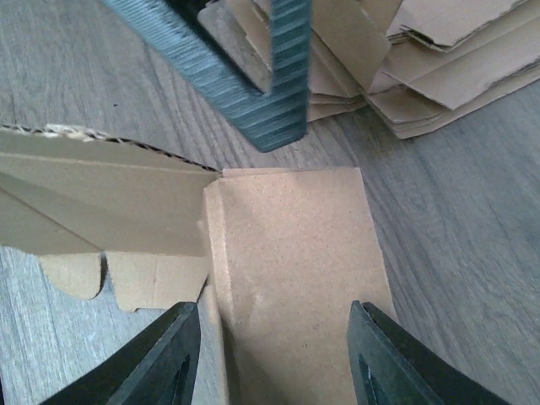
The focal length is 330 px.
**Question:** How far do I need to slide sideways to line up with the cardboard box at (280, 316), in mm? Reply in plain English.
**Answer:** Probably 2 mm right.

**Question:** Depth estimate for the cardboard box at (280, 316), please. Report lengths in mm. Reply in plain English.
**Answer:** Looks like 103 mm.

